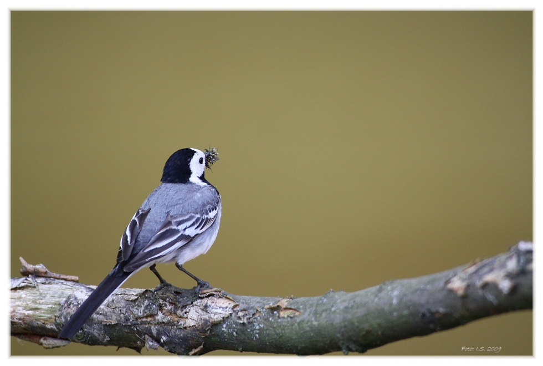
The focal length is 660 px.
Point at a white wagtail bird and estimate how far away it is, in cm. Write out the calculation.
Location: (163, 229)
Edge pixels: (71, 337), (218, 158)
Size in the image = √((218 - 71)² + (337 - 158)²) = 232 px
Physical size ≈ 15.5 cm
Distance = focal length × physical size / size in the image = 660 × 15.5 / 232 = 44.1 cm
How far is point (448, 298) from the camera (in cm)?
30.6
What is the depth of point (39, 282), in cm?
45.9
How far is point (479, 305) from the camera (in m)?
0.300
